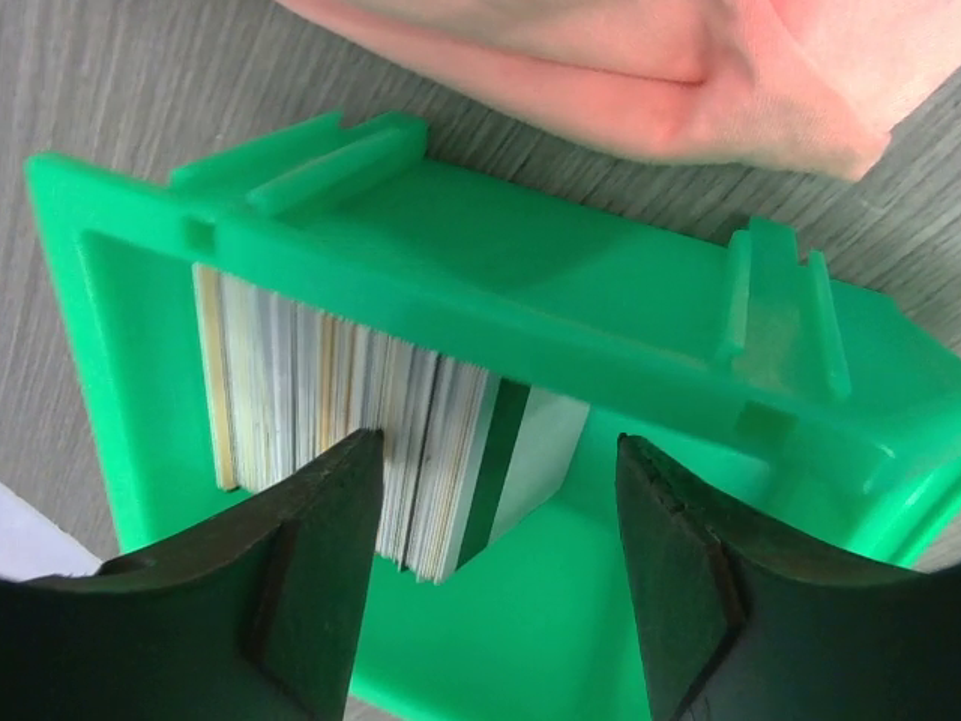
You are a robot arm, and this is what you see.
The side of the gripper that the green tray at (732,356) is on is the right.
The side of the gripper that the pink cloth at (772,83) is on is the right.
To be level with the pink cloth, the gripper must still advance 2.6 cm.
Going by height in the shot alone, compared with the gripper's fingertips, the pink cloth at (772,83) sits higher.
